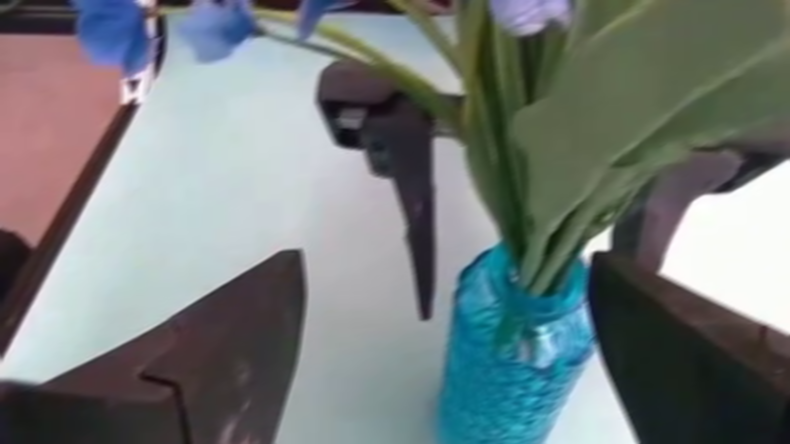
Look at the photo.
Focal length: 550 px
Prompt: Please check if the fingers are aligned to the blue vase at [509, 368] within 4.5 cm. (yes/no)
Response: No

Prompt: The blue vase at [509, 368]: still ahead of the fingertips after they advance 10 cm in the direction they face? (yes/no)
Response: No

